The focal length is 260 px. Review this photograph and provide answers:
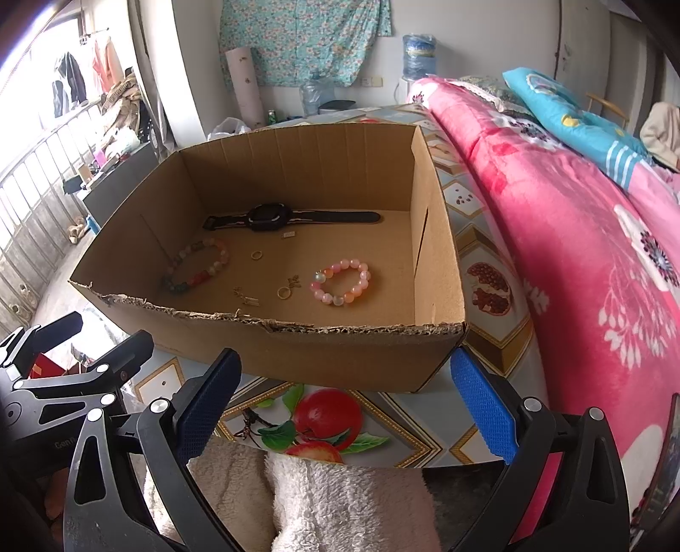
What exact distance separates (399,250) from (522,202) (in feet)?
0.692

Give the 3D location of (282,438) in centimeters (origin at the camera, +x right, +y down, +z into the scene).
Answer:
(-4.9, 12.0, 16.6)

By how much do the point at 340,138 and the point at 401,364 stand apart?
0.748 feet

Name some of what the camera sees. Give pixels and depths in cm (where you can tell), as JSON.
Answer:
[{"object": "gold ring", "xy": [256, 255]}, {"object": "multicolour bead bracelet", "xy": [199, 266]}, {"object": "pink bead bracelet", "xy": [342, 283]}, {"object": "pink floral quilt", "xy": [573, 238]}, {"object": "white fluffy towel", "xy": [340, 497], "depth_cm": 14.6}, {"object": "open cardboard box", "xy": [297, 348], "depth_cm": 12.0}]

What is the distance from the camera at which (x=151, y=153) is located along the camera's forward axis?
1.144 m

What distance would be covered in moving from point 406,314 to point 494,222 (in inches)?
8.05

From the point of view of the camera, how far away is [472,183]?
0.358 metres

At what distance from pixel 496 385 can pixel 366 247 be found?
0.701 ft

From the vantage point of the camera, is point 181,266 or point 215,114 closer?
point 181,266

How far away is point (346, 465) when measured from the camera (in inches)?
6.04

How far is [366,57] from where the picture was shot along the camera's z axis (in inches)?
58.99

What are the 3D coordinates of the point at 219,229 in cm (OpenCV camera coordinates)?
(-17.0, -6.6, 31.4)

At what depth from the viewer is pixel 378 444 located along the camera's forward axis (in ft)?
0.525

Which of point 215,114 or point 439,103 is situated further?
point 215,114

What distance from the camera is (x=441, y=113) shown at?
0.562 metres

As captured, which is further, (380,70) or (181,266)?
(380,70)

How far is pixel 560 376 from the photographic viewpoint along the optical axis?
19.1cm

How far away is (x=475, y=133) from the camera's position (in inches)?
16.83
